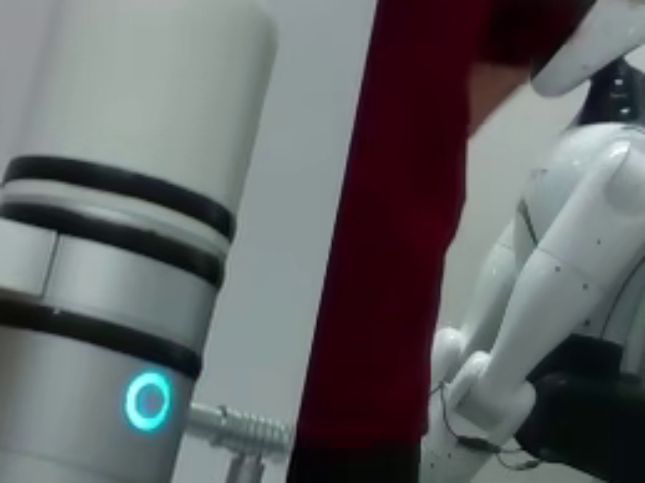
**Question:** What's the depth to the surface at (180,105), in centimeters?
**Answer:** Roughly 42.0 cm

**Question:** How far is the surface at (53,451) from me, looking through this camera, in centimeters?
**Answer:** Roughly 39.1 cm

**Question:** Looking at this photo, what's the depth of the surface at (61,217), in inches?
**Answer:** Roughly 16.0 in

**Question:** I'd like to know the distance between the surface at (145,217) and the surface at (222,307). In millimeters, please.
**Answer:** Roughly 407 mm

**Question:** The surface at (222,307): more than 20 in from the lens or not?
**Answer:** Yes

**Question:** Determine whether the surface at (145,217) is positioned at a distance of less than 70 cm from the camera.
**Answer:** Yes

